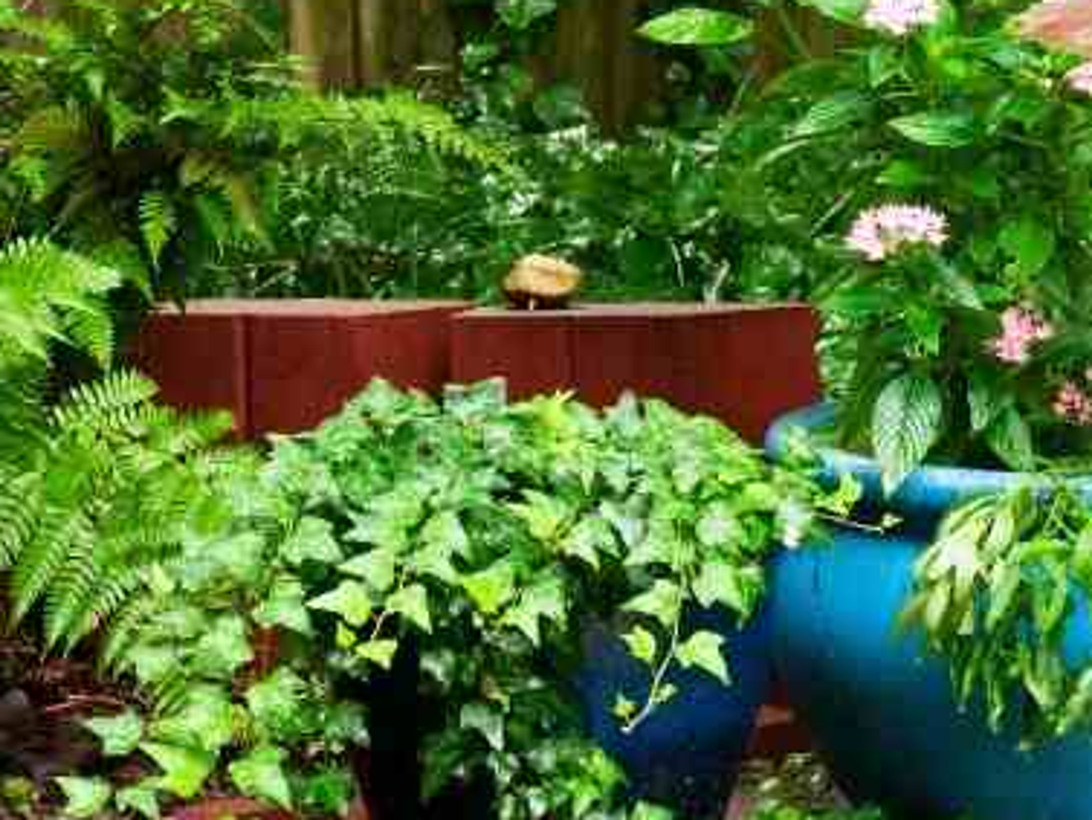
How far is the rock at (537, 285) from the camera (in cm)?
459.4
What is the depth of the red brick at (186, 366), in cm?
459.0
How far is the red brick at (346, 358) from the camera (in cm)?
456.2
